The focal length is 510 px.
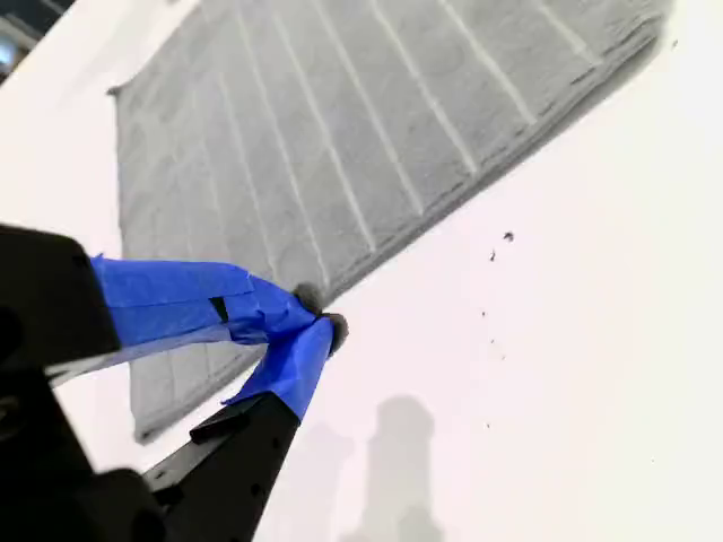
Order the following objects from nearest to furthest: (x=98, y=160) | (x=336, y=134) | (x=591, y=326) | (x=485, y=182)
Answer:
(x=591, y=326) → (x=485, y=182) → (x=336, y=134) → (x=98, y=160)

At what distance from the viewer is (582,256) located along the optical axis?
0.155 m

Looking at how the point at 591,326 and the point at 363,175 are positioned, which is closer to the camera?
the point at 591,326

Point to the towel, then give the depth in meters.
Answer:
(318, 148), 0.245 meters

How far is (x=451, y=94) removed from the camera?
20.3 centimetres

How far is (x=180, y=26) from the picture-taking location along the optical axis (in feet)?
1.317

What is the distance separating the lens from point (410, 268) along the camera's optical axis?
0.192 metres

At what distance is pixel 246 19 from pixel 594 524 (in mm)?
333

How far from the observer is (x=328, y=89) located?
25.4cm

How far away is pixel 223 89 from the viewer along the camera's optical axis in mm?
324

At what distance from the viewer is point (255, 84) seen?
0.987 ft

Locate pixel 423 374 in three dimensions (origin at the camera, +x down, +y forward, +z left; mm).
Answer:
(36, 176, -20)

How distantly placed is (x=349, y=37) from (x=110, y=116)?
0.276 metres

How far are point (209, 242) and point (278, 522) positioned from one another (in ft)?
0.482

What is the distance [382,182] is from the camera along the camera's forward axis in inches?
8.35

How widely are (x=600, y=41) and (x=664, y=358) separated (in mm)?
104

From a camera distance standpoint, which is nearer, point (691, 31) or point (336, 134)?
point (691, 31)

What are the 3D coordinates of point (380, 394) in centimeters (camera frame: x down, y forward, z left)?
(4.5, 18.5, -0.5)
